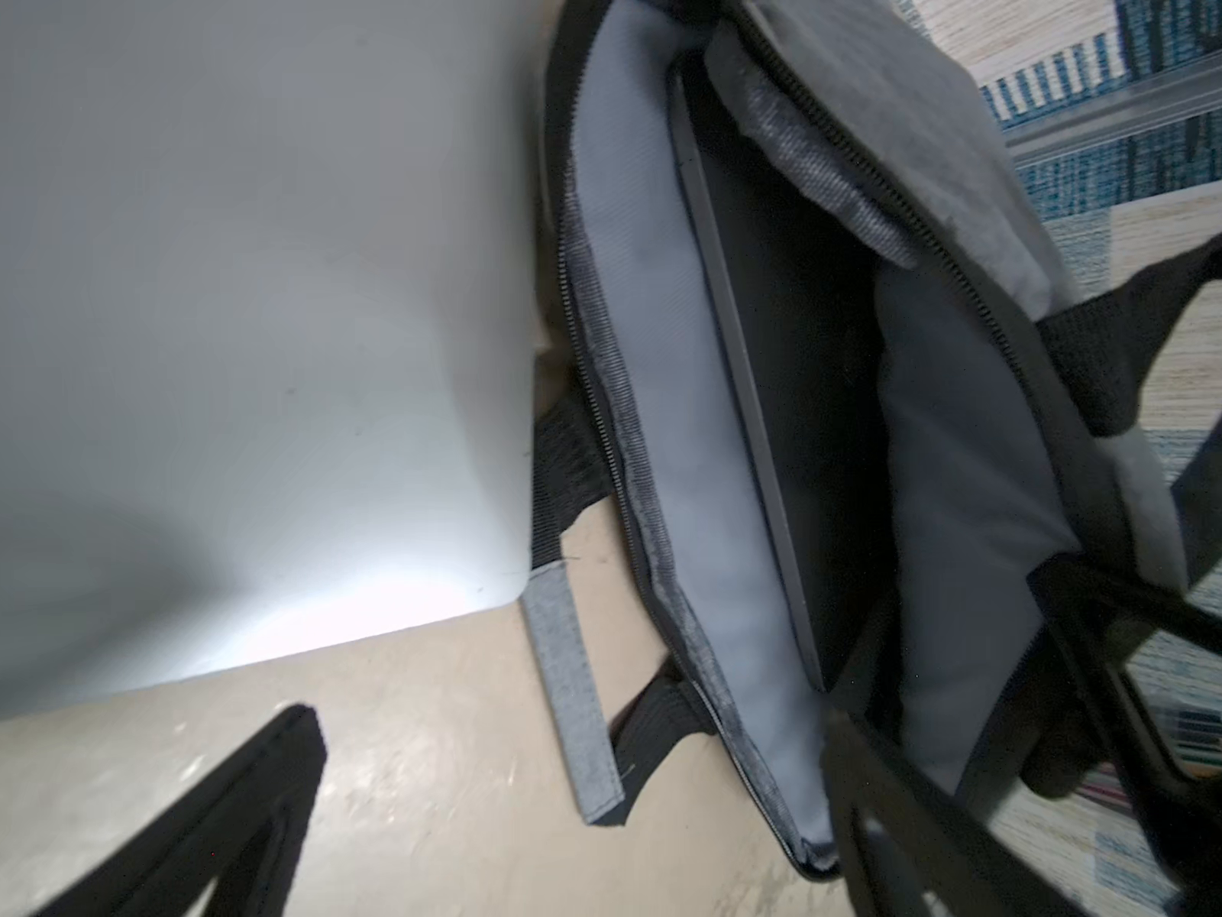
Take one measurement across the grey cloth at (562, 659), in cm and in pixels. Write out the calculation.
Real span: about 10.0 cm
Opposite edges: (538, 569), (603, 814)
Span in the image = sqrt((603 - 538)^2 + (814 - 569)^2) = 253 px
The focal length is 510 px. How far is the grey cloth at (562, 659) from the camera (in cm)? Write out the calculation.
Distance = focal length * real span / span in the image = 510 * 10.0 / 253 = 20.2 cm
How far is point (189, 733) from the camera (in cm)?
12.0
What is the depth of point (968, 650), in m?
0.215
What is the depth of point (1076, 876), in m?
0.496
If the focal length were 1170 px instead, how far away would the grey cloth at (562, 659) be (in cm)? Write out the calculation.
Distance = focal length * real span / span in the image = 1170 * 10.0 / 253 = 46.2 cm
